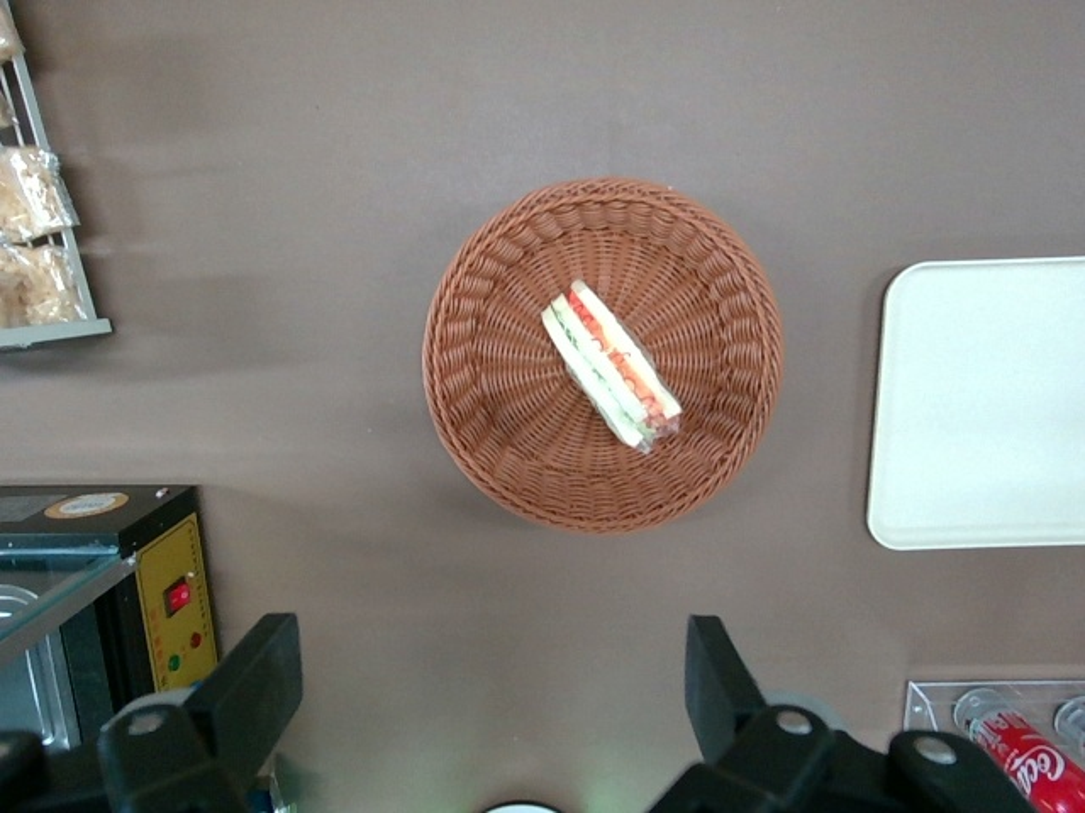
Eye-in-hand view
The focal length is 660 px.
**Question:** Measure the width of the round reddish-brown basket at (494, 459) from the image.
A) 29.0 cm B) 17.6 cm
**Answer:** A

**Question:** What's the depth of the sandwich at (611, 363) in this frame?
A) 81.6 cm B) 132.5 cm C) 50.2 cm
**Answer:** C

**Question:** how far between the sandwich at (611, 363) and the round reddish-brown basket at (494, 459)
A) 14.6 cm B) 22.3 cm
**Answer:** A

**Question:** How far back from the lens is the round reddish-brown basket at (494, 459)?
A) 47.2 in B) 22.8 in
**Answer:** B

